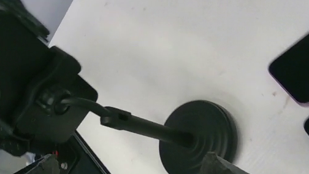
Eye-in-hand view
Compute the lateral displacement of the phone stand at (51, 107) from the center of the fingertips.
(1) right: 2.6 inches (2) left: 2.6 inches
(2) left: 2.6 inches
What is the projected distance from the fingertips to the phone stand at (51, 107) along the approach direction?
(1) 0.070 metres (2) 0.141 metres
(1) 0.070 metres
